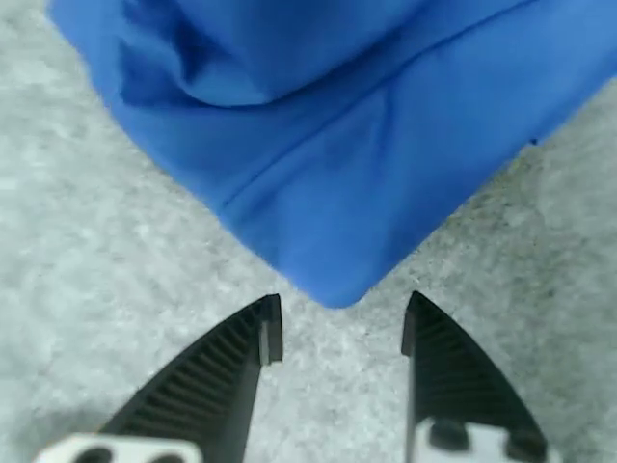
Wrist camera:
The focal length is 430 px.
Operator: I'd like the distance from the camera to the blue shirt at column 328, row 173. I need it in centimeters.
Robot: 14.4 cm
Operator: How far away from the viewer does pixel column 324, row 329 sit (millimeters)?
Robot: 164 mm
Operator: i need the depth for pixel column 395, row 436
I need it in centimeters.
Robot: 17.9 cm
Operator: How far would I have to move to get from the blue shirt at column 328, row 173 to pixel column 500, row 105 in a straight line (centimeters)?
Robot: 5.7 cm
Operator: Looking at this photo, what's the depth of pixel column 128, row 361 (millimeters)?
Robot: 171 mm
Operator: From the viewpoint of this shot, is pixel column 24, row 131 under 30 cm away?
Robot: Yes
